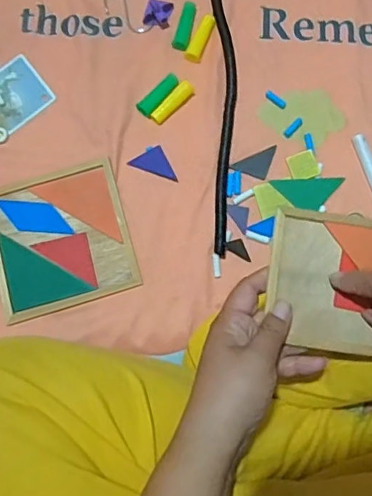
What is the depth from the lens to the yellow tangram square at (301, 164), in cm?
58.3
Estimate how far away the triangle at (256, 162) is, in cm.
58.8
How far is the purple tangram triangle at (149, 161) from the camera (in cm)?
57.5
